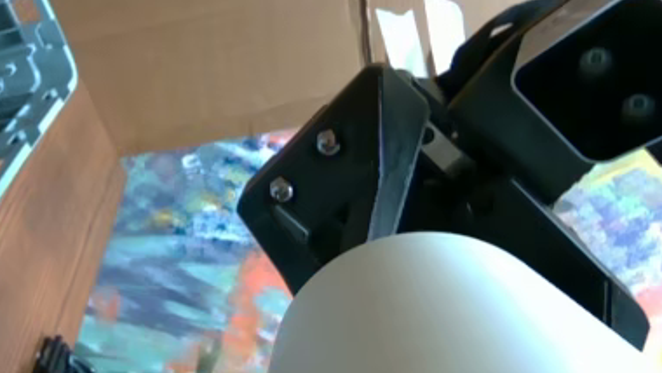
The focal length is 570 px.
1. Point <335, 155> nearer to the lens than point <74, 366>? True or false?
true
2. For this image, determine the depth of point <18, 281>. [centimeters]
That's 57.6cm.
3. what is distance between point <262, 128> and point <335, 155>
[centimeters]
It's about 81.4cm.
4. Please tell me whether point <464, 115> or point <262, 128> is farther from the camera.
I'd go with point <262, 128>.
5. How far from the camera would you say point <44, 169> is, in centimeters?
Looks like 68.1cm.
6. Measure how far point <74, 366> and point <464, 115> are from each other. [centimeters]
approx 60.3cm
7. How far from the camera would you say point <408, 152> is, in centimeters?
Somewhere near 15.4cm.
